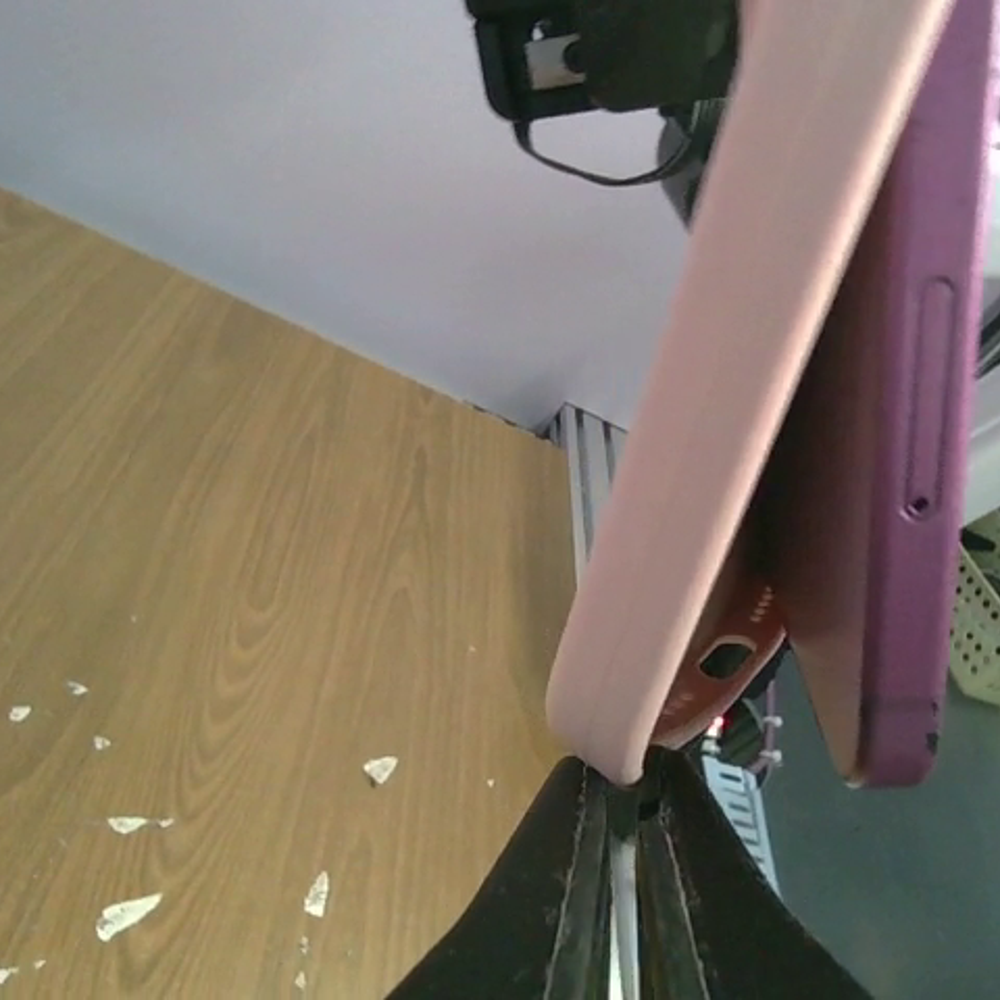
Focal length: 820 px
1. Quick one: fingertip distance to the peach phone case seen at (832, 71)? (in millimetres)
77 millimeters
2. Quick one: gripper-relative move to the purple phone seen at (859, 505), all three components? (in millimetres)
20 millimeters right; 42 millimeters up; 8 millimeters back
